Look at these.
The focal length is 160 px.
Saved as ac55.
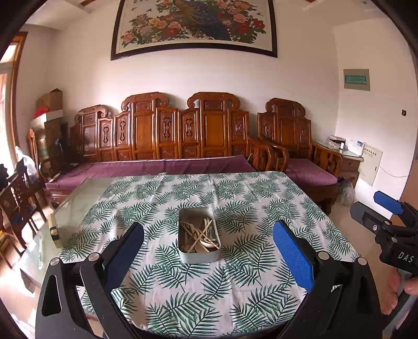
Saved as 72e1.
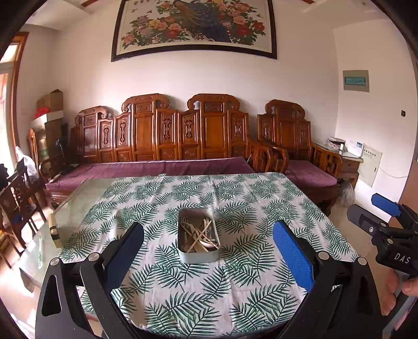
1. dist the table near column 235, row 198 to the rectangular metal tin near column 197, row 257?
~0.388 m
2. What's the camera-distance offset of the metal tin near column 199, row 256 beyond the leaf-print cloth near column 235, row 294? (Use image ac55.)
Close to 0.079 m.
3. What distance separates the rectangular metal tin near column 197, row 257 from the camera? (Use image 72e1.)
Its depth is about 0.409 m.
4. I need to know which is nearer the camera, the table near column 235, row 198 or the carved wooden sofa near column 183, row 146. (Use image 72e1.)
The table, it seems.
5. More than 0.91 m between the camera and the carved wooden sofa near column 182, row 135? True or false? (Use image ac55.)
true
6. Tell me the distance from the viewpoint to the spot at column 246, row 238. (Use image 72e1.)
It's 0.517 m away.
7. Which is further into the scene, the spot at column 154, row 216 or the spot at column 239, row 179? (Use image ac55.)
That's the spot at column 239, row 179.
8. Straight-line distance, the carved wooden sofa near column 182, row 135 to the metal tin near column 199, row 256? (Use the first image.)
Estimated: 1.296 m.
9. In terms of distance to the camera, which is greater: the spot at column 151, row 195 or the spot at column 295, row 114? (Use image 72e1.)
The spot at column 295, row 114 is more distant.
